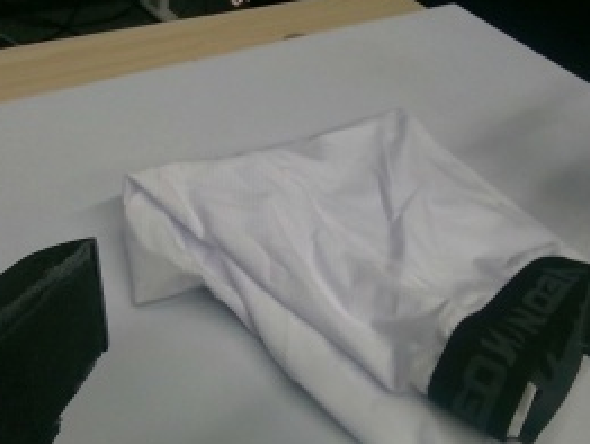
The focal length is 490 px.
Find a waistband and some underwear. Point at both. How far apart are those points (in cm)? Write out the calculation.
Waistband: pixel (510, 348), depth ≈ 21.2 cm
Underwear: pixel (352, 246), depth ≈ 28.5 cm
Offset across the image ≈ 7.3 cm
Depth offset = 28.5 - 21.2 = 7.3 cm
Straight-line distance = √(offset across the image² + depth offset²) = √(7.3² + 7.3²) = 10.3 cm
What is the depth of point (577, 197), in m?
0.378
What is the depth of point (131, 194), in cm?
24.6
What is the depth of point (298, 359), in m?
0.229
